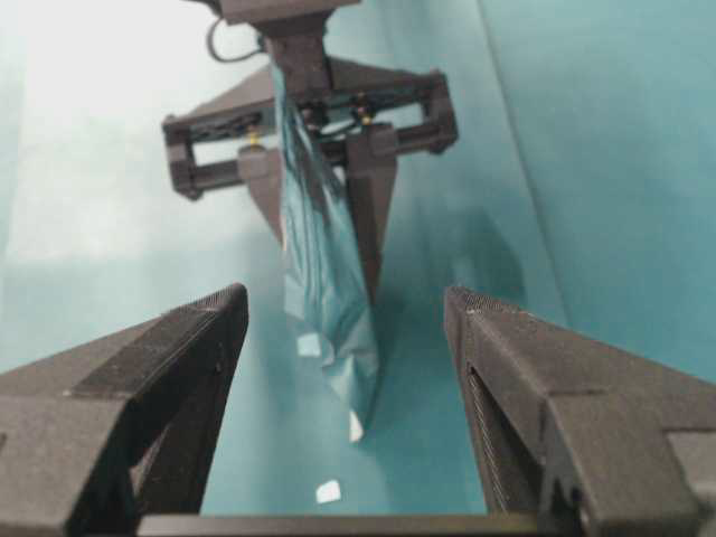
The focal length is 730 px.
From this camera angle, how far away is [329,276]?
280 millimetres

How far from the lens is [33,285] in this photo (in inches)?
17.50

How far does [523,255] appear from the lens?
444 mm

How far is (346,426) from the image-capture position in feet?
1.311

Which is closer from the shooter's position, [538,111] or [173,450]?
[173,450]

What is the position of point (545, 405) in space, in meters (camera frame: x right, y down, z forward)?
(0.025, 0.016, 0.094)

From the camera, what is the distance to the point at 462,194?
1.527 feet

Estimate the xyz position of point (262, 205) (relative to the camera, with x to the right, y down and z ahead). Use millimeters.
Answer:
(-46, -38, 370)

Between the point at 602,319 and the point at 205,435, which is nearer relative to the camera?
the point at 205,435

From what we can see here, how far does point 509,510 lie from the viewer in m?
0.117

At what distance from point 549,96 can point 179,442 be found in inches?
17.20

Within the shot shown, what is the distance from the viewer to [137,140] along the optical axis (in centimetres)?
49.2

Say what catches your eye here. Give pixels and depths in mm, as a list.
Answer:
- bag (326,269): 277 mm

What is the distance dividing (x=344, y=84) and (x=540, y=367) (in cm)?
29.4

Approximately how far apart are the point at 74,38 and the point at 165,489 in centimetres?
50.2

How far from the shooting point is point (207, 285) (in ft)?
1.448

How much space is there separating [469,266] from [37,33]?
366 mm

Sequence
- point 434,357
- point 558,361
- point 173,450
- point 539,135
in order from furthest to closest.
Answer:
1. point 539,135
2. point 434,357
3. point 173,450
4. point 558,361
